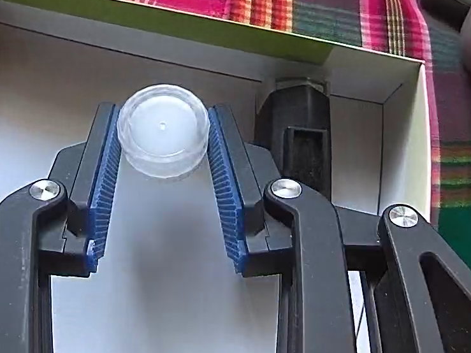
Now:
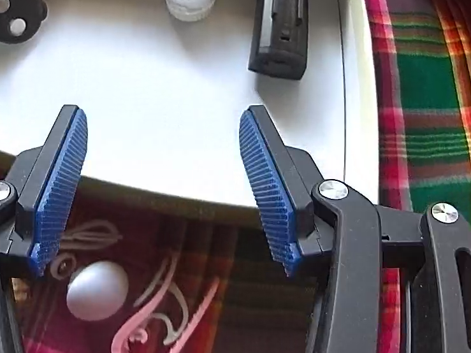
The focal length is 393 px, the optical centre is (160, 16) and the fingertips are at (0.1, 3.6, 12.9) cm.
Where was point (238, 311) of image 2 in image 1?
out of view
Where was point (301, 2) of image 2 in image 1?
[324, 156]
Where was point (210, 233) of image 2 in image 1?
out of view
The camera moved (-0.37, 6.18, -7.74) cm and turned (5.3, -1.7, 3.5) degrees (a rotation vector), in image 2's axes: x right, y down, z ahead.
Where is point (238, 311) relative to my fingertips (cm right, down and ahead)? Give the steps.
Same point in image 1: out of view, so can't triangulate
Depth ≈ 11.4 cm
Right of the camera ≈ 2.9 cm
Down from the camera ≈ 11.0 cm
From the fingertips = (right, down, depth) − fingertips = (2.9, 11.0, 11.4) − (0.1, 3.6, 12.9) = (2.8, 7.4, -1.5) cm
Between the fingers? no
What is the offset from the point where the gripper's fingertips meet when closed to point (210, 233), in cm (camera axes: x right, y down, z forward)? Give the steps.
Same point in image 1: out of view, so can't triangulate
Depth ≈ 13.7 cm
Right of the camera ≈ 2.0 cm
Down from the camera ≈ 8.5 cm
From the fingertips = (right, down, depth) − fingertips = (2.0, 8.5, 13.7) − (0.1, 3.6, 12.9) = (1.9, 4.9, 0.8) cm
Between the fingers? no
